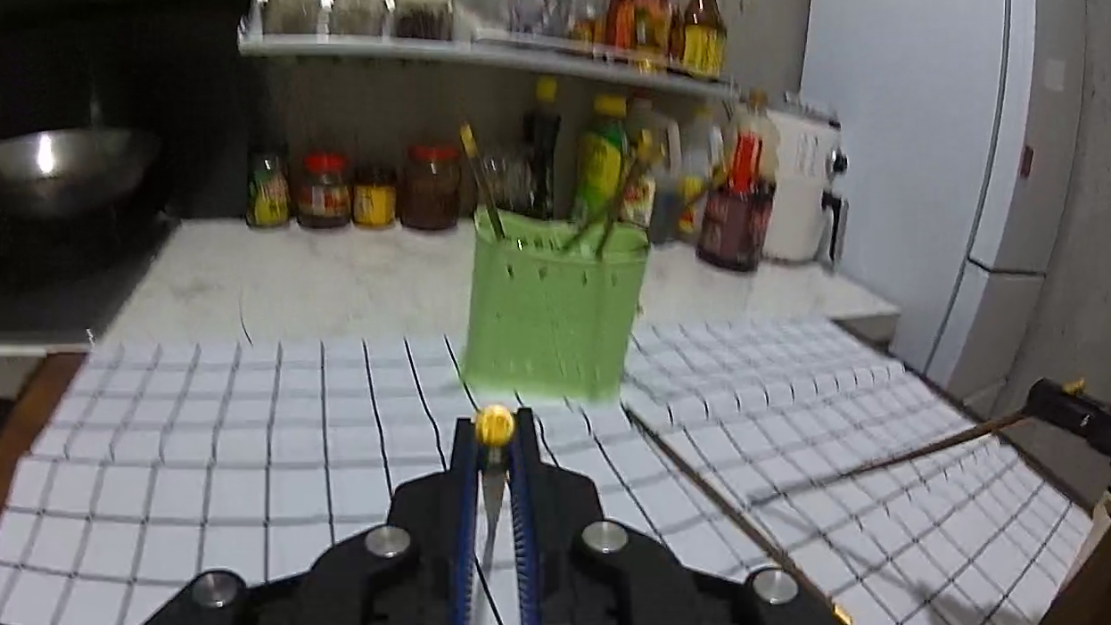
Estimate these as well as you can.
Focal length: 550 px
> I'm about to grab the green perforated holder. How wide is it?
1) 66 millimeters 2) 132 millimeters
2
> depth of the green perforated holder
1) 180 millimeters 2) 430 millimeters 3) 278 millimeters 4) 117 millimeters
2
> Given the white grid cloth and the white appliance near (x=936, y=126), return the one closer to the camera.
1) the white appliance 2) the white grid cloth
2
